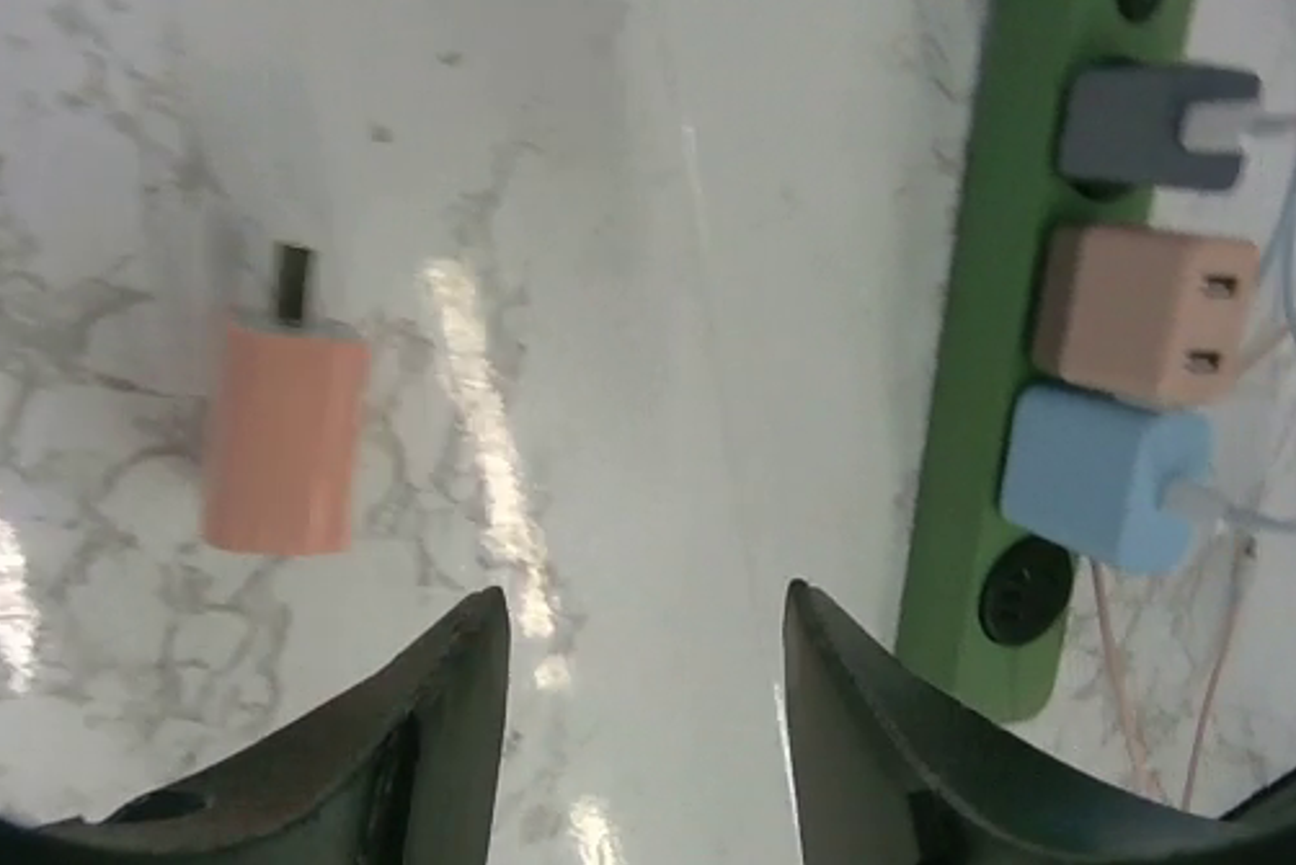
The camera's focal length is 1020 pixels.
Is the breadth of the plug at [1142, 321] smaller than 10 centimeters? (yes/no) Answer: Yes
